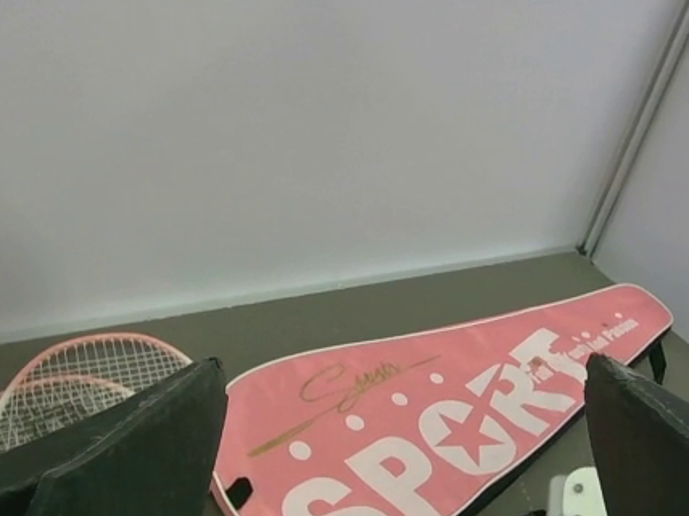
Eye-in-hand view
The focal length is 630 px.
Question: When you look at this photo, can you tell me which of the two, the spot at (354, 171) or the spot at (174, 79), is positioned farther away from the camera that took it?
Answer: the spot at (354, 171)

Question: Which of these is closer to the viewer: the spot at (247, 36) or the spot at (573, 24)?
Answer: the spot at (247, 36)

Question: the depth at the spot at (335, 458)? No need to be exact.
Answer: 574 millimeters

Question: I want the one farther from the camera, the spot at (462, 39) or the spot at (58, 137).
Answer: the spot at (462, 39)

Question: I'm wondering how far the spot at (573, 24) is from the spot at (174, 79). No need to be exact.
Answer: 511 millimeters

